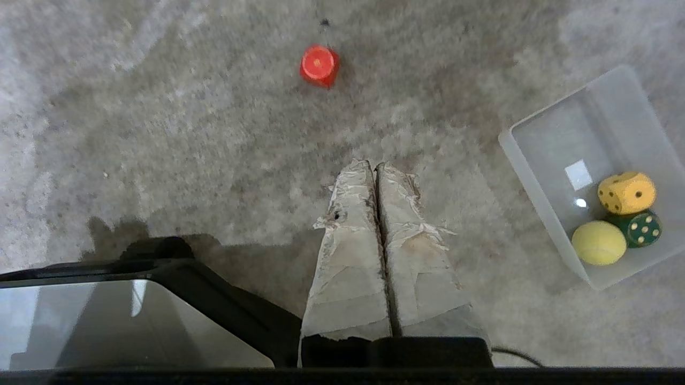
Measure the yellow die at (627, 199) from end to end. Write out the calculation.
Physical span ≈ 6.1 cm
Edges: (621, 173), (632, 214)
Span in the image = √((632 - 621)² + (214 - 173)²) = 42 px
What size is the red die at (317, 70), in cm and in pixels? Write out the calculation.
Physical span ≈ 5.7 cm
Edges: (313, 84), (326, 46)
Span in the image = √((326 - 313)² + (84 - 46)²) = 40 px
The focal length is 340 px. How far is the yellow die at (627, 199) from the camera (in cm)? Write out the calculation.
Distance from the camera = focal length × physical span / span in the image = 340 × 6.1 / 42 = 49.4 cm
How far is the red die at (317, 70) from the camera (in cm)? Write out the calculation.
Distance from the camera = focal length × physical span / span in the image = 340 × 5.7 / 40 = 48.5 cm
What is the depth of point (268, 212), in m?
0.589
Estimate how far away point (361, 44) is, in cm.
55.4
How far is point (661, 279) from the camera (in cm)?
54.7
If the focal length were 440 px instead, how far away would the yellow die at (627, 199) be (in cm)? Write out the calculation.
Distance from the camera = focal length × physical span / span in the image = 440 × 6.1 / 42 = 63.9 cm
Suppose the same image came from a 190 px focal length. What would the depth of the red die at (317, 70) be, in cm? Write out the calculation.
Distance from the camera = focal length × physical span / span in the image = 190 × 5.7 / 40 = 27.1 cm
